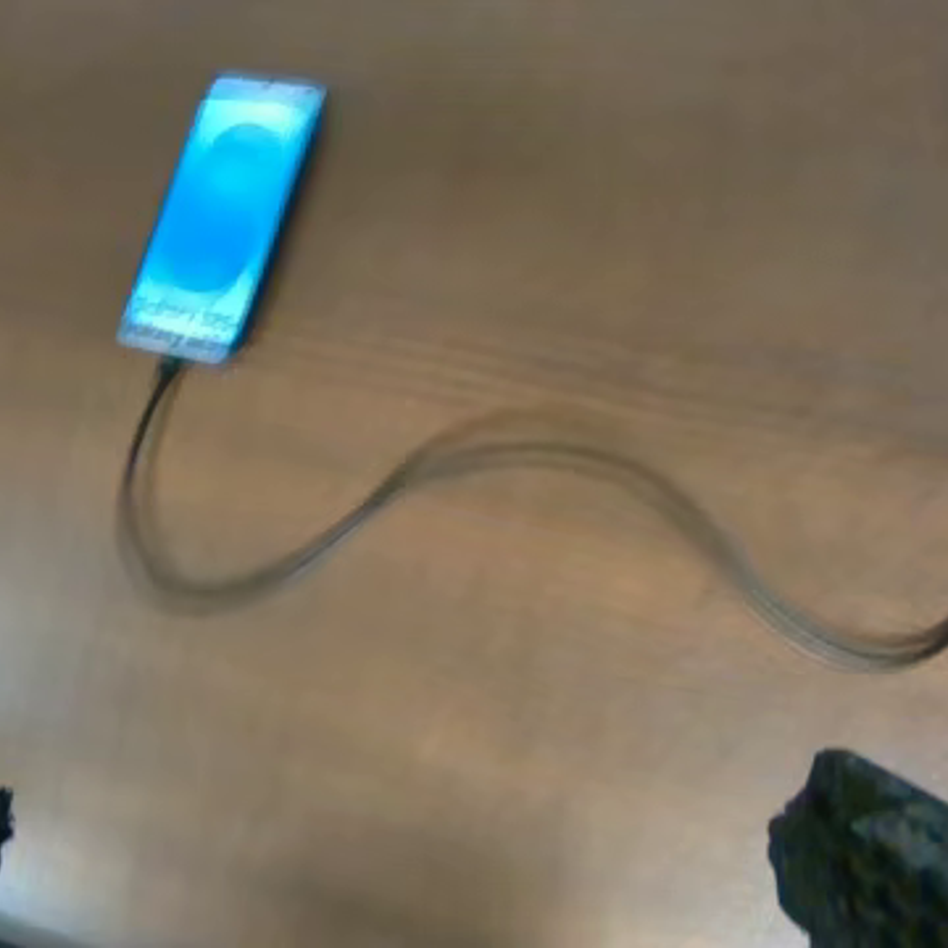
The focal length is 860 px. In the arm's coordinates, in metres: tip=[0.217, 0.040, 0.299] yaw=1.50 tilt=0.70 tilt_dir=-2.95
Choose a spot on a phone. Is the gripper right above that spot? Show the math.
Phone: at (190, 301)
Spot straight below the gripper: (545, 708)
Gap right in the picture ≈ -0.191 m
Gap up in the picture ≈ 0.218 m
Picture right, in the arm's axes = (cos(yaw), sin(yaw)) = (cos(1.50), sin(1.50)) = (0.071, 0.997)
Picture up, in the arm's axes = (-sin(yaw), cos(yaw)) = (-0.997, 0.071)
Move = gap right · picture right + gap up · picture up = -0.191 · (0.071, 0.997) + 0.218 · (-0.997, 0.071) = (-0.231, -0.175) m
Goal = tip + move = (0.217, 0.040) + (-0.231, -0.175) = (-0.014, -0.135) m
Distance to move = √((-0.231)² + (-0.175)²) = 0.290 m
Lined up (within 0.02 m)? 0.290 ≥ 0.02, so no
